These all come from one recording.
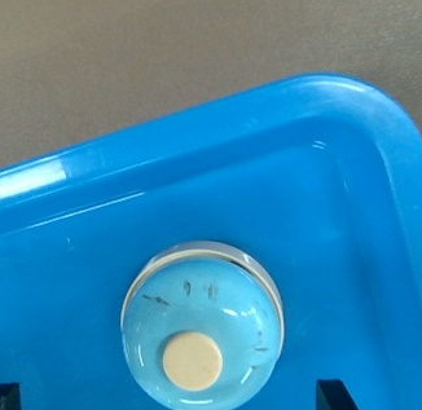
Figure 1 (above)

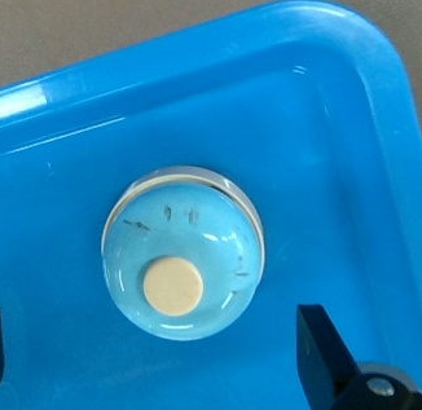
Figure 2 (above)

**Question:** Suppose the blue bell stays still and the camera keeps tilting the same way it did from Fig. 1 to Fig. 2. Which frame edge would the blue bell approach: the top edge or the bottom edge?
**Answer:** The top edge.

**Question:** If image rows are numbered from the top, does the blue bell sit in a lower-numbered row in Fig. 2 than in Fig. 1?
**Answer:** Yes.

